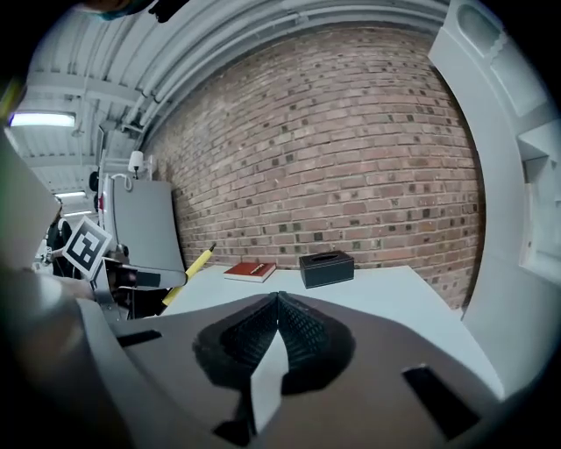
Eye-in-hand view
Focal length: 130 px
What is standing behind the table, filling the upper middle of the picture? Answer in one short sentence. It is a brick wall.
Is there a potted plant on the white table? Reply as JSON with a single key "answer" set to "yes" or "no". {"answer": "no"}
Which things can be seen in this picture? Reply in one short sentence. There is a white table with a flat red item and a black box on it, a brick wall, a yellow object, a black-and-white square marker, ceiling lights and a gripper.
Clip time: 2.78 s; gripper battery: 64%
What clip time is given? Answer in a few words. 2.78 s
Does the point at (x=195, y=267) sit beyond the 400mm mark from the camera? no
